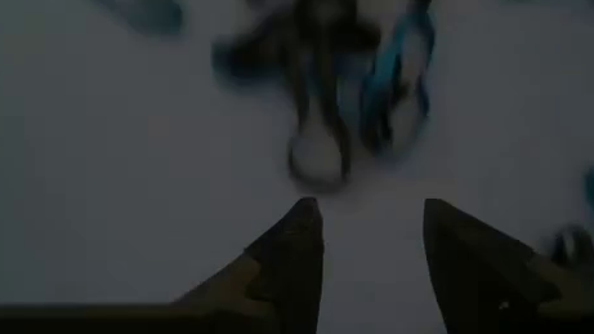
1. How far does the camera sit from point (553,252)?
approx. 0.297 m
2. Quick one: depth of point (53,161)?
approx. 0.312 m
3. Calculate the distance from point (510,79) to point (451,164).
approx. 0.114 m
4. Depth comparison between point (22,288) and point (358,117): which is farther?
point (358,117)
5. Does point (183,249) sit beyond the 0.5 m mark from the camera?
no
